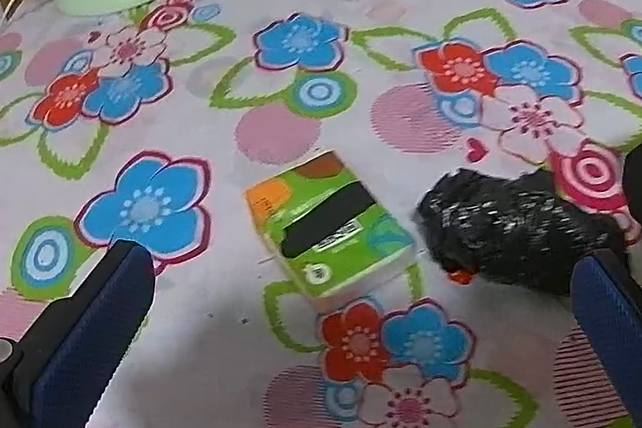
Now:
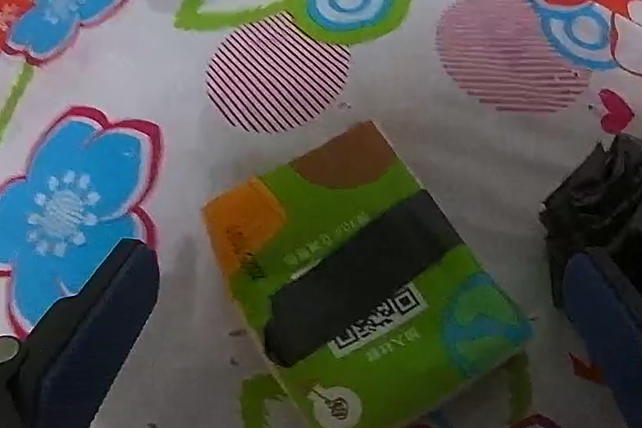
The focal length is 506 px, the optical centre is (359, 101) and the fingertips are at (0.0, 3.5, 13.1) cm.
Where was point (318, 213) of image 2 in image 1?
[308, 190]
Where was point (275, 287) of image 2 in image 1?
[287, 224]
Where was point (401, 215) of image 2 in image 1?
[348, 190]
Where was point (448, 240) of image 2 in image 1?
[369, 198]
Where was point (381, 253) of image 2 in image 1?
[339, 206]
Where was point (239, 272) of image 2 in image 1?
[268, 219]
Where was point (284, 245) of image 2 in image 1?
[290, 205]
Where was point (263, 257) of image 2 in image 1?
[280, 211]
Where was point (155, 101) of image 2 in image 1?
[202, 148]
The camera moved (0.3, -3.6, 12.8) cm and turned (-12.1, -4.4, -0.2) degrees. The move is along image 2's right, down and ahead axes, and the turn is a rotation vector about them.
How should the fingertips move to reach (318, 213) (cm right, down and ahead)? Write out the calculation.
Match in image 1: (308, 190)
Lens distortion: small
With the camera's turn undone = (308, 190) rotated by (12.1, 4.4, 0.2) degrees = (348, 82)
Shift in y = 82 − 213 = -131 px
Pixels from centre = 82 − 101 = -19 px
Depth = (focal length × move down − pixels from centre × move ahead) / shift = (506 × (-3.6) − (-19) × 12.8) / (-131) = (-1821.6 − (-243.2)) / (-131) = -1578.4 / (-131) = 12.0 cm
Right of the camera = (x − centre x) × depth / focal length = (318 − 359) × 12.0 / 506 = -1.0 cm
Down from the camera = (y − centre y) × depth / focal length = (213 − 101) × 12.0 / 506 = 2.7 cm
Offset = (right, down, depth) − fingertips = (-1.0, 2.7, 12.0) − (0.0, 3.5, 13.1) = (-1.0, -0.8, -1.1) cm
Would closing now pinch that exact spot? yes
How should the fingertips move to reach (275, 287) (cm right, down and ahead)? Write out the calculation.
Match in image 1: (287, 224)
Lens distortion: small
With the camera's turn undone = (287, 224) rotated by (12.1, 4.4, 0.2) degrees = (328, 114)
Shift in y = 114 − 287 = -173 px
Pixels from centre = 114 − 101 = 13 px
Depth = (focal length × move down − pixels from centre × move ahead) / shift = (506 × (-3.6) − 13 × 12.8) / (-173) = (-1821.6 − 166.4) / (-173) = -1988 / (-173) = 11.5 cm
Right of the camera ≈ -2.0 cm
Down from the camera ≈ 4.5 cm
Offset = (right, down, depth) − fingertips = (-2.0, 4.5, 11.5) − (0.0, 3.5, 13.1) = (-2.0, 1.0, -1.6) cm
Would closing now pinch that exact spot? maybe
